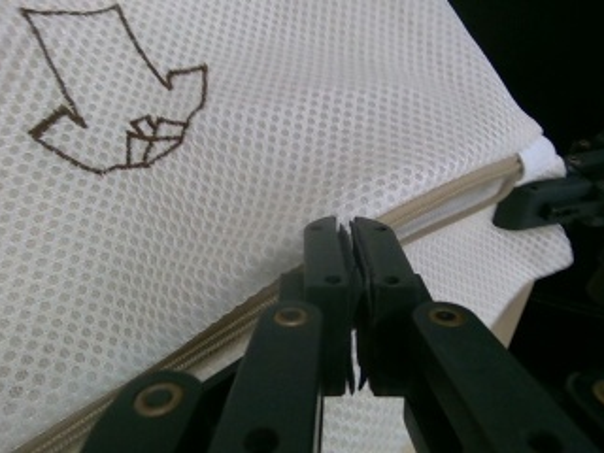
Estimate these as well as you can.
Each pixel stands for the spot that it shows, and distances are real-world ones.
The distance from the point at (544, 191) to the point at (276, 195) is 13.6 cm.
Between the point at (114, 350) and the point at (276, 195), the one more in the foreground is the point at (114, 350).
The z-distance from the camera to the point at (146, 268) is 11.8 cm.
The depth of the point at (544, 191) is 19.0 cm.
